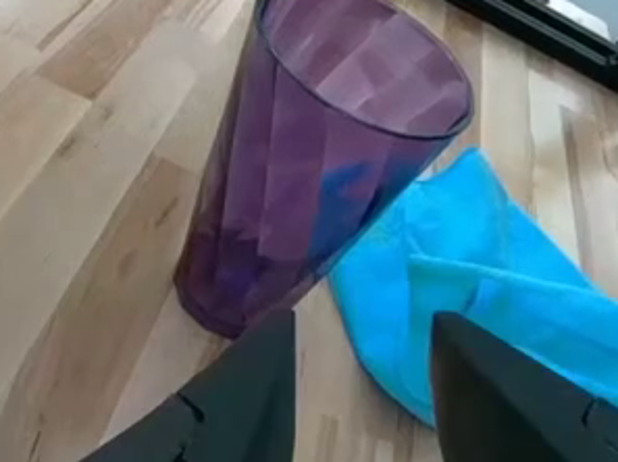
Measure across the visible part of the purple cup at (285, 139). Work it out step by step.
Actual size ≈ 14.4 cm
Edge pixels: (186, 241), (407, 15)
Size in pixels = √((407 - 186)² + (241 - 15)²) = 316 px
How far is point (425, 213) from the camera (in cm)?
44.6
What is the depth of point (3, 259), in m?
0.313
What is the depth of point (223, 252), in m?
0.299
